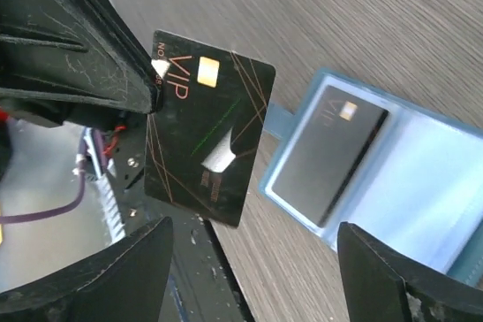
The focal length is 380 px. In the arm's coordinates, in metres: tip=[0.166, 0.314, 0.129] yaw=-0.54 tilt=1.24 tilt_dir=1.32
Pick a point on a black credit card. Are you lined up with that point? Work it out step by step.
Black credit card: at (338, 134)
Going straight down, the gripper lands at: (371, 249)
Gap right in the image: about -0.011 m
Gap up in the image: about 0.075 m
Image right, in the arm's axes = (cos(yaw), sin(yaw)) = (cos(-0.54), sin(-0.54)) = (0.858, -0.514)
Image up, in the arm's axes = (-sin(yaw), cos(yaw)) = (0.514, 0.858)
Move = gap right * image right + gap up * image up = -0.011 * (0.858, -0.514) + 0.075 * (0.514, 0.858) = (0.029, 0.070) m
Goal = tip + move = (0.166, 0.314) + (0.029, 0.070) = (0.195, 0.384) m
Distance to move = sqrt(0.029^2 + 0.070^2) = 0.076 m
Lined up (within 0.02 m)? 0.076 >= 0.02, so no
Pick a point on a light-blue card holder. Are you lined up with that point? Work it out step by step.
Light-blue card holder: at (445, 187)
Going straight down, the gripper lands at: (371, 249)
Gap right in the image: about 0.050 m
Gap up in the image: about 0.029 m
Image right, in the arm's axes = (cos(yaw), sin(yaw)) = (cos(-0.54), sin(-0.54)) = (0.858, -0.514)
Image up, in the arm's axes = (-sin(yaw), cos(yaw)) = (0.514, 0.858)
Move = gap right * image right + gap up * image up = 0.050 * (0.858, -0.514) + 0.029 * (0.514, 0.858) = (0.058, -0.001) m
Goal = tip + move = (0.166, 0.314) + (0.058, -0.001) = (0.224, 0.313) m
Distance to move = sqrt(0.058^2 + (-0.001)^2) = 0.058 m
Lined up (within 0.02 m)? 0.058 >= 0.02, so no
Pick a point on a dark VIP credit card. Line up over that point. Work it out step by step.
Dark VIP credit card: at (206, 125)
Going straight down, the gripper lands at: (371, 249)
Gap right in the image: about -0.019 m
Gap up in the image: about 0.045 m
Image right, in the arm's axes = (cos(yaw), sin(yaw)) = (cos(-0.54), sin(-0.54)) = (0.858, -0.514)
Image up, in the arm's axes = (-sin(yaw), cos(yaw)) = (0.514, 0.858)
Move = gap right * image right + gap up * image up = -0.019 * (0.858, -0.514) + 0.045 * (0.514, 0.858) = (0.007, 0.048) m
Goal = tip + move = (0.166, 0.314) + (0.007, 0.048) = (0.173, 0.362) m
Distance to move = sqrt(0.007^2 + 0.048^2) = 0.049 m
Lined up to begin with (within 0.02 m)? 0.049 >= 0.02, so no
